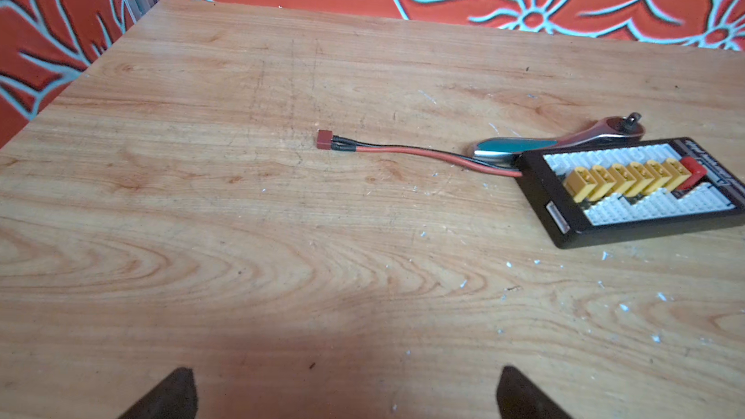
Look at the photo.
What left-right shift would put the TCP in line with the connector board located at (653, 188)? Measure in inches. That's 8.0 in to the right.
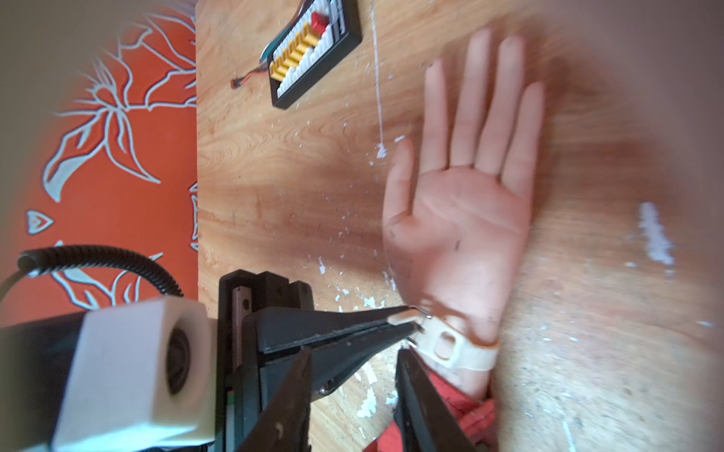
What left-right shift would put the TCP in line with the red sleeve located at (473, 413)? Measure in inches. That's 2.7 in to the right.
